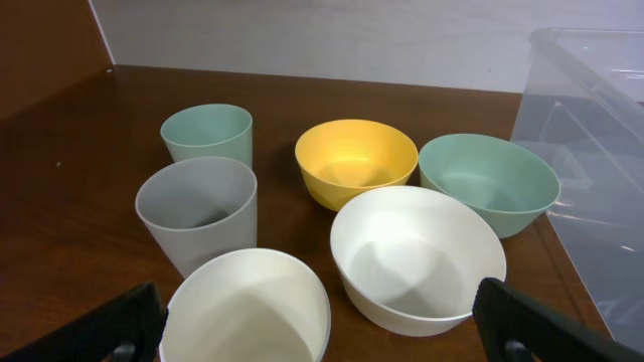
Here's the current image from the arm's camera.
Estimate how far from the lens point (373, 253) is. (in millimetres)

271 millimetres

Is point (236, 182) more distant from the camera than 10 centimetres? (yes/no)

Yes

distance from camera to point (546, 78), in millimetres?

301 millimetres

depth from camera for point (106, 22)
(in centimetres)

59.8 centimetres

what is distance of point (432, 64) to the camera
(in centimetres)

54.3 centimetres

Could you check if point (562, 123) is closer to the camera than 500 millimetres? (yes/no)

Yes

